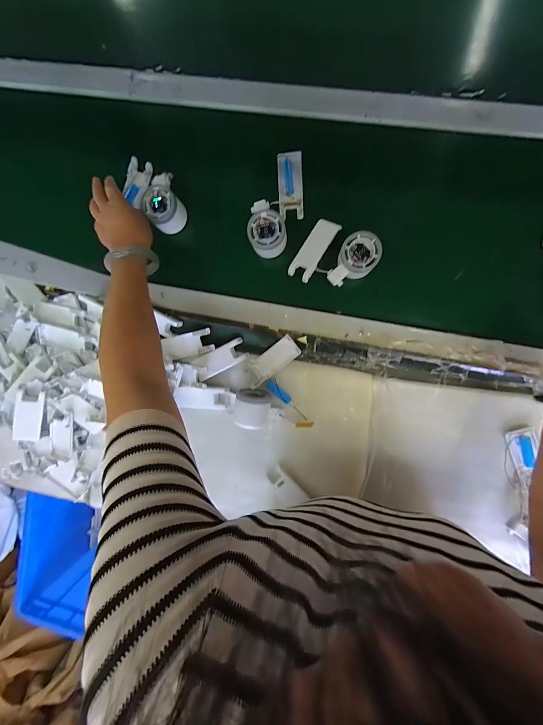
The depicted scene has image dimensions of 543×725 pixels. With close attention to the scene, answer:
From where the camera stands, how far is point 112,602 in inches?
5.91

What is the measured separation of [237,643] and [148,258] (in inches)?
17.17

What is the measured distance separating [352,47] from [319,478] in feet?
2.800

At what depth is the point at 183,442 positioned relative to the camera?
0.863 ft

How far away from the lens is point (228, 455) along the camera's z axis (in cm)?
49.6

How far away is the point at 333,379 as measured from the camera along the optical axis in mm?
461

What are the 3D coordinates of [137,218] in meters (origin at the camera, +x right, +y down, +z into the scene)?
(-0.204, -0.218, 0.406)

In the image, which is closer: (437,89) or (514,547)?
(514,547)

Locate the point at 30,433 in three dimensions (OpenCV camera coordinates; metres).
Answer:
(-0.429, 0.126, 0.475)

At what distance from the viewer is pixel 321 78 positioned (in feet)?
1.912

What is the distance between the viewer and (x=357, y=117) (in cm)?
43.1

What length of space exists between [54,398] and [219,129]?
0.536 m

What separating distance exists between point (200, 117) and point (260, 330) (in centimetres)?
36.6

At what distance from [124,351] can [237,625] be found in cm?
26.0

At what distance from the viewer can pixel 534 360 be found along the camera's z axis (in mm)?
423

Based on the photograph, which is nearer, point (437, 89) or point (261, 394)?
point (261, 394)

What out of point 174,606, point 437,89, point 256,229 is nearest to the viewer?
point 174,606

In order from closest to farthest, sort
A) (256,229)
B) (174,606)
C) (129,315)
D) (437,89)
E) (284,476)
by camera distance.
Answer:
(174,606), (129,315), (256,229), (284,476), (437,89)

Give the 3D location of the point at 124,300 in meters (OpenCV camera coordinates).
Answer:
(-0.173, -0.073, 0.316)

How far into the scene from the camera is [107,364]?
0.294 m

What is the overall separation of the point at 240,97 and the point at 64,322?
0.483 metres

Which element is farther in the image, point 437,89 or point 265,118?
point 437,89

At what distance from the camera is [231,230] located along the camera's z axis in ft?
1.639
